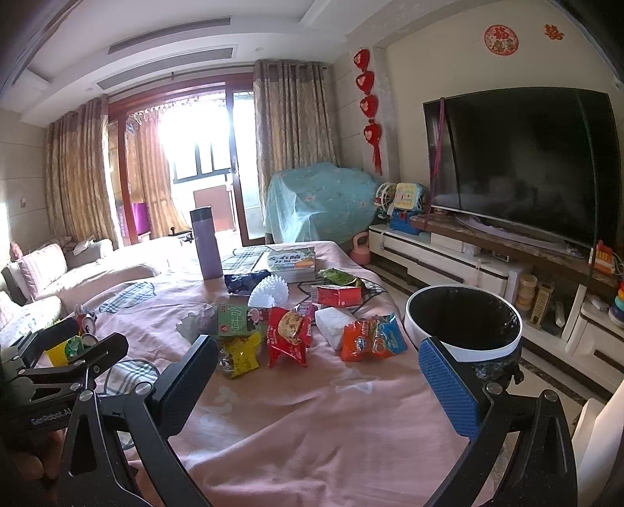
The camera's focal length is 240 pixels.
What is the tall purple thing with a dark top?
It looks like a bottle or tumbler.
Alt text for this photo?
Robot grippers reach over a pink cloth scattered with snack wrappers in a bright living room.
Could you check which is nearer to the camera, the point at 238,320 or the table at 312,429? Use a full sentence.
Comparing the point at 238,320 and the table at 312,429, the smaller distance from the camera belongs to the table.
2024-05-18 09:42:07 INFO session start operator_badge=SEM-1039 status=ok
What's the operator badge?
The operator badge is SEM-1039.
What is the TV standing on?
A long low cabinet
